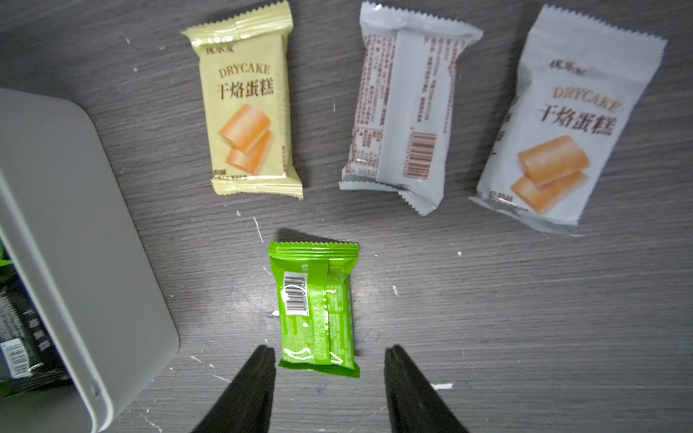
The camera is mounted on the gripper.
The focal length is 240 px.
If the arm must approach the white packet seen at (588, 64) from the side without crossing over the green packet seen at (311, 266) in the image, should it come from the right or left?
Right.
If grasping right here misses the white packet seen at (588, 64), was the gripper too far to the left or right in the camera view?
Left.
Starting at the middle of the photo, does the path to the pale yellow packet seen at (239, 46) head away from or towards the left border?
Towards.
Which half, top or bottom, does the pale yellow packet seen at (239, 46) occupy after the frame is given a three-quarter turn anticlockwise?
Top.
